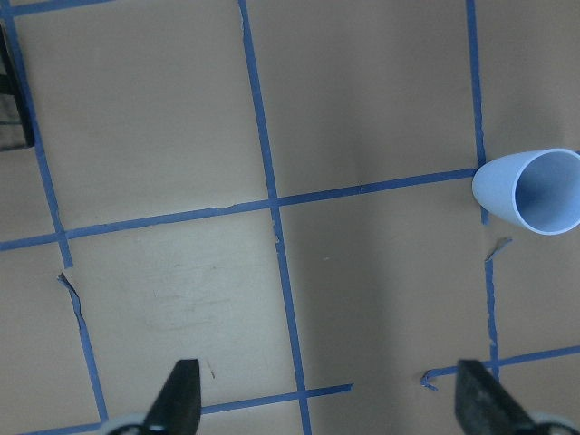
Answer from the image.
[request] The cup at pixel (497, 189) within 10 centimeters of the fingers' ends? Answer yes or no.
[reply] no
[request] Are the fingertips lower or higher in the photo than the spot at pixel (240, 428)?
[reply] higher
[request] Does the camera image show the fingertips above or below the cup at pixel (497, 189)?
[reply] below
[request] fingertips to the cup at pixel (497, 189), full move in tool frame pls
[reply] 18.5 centimeters to the right, then 5.7 centimeters up, then 25.7 centimeters forward
